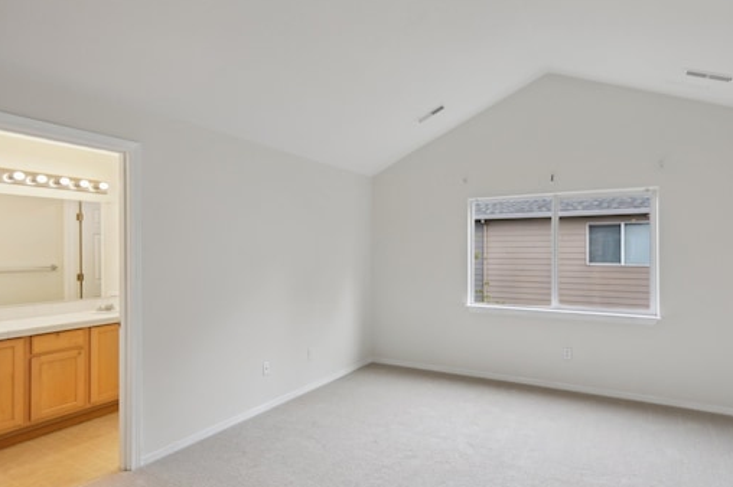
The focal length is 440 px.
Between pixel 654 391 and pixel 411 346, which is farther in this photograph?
pixel 411 346

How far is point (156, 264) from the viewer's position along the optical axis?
3083 mm

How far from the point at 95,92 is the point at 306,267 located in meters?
2.26

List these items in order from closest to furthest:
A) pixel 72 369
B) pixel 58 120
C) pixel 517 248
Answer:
pixel 58 120 < pixel 72 369 < pixel 517 248

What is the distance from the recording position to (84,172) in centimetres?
442

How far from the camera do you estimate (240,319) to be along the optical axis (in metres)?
3.71

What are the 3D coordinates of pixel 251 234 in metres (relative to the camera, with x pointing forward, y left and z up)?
(3.82, 0.97, 0.08)

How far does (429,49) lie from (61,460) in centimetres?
393

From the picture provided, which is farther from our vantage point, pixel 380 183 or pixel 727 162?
pixel 380 183

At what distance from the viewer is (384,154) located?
5040 mm

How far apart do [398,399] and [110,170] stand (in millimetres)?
3653

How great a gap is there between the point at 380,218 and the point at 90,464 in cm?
363

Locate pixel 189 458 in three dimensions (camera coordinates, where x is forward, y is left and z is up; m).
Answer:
(3.05, 1.19, -1.47)

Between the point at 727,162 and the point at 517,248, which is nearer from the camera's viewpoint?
the point at 727,162

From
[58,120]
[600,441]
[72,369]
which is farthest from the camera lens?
[72,369]

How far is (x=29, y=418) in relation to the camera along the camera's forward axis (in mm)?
3461

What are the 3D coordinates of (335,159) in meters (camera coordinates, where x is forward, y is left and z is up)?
(4.68, 0.31, 0.89)

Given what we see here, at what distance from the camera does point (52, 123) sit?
2589 millimetres

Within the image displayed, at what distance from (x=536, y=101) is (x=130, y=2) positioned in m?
3.67

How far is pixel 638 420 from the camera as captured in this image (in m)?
3.48

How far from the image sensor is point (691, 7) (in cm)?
228

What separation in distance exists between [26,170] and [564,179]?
16.2ft

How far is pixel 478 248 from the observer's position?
497 cm
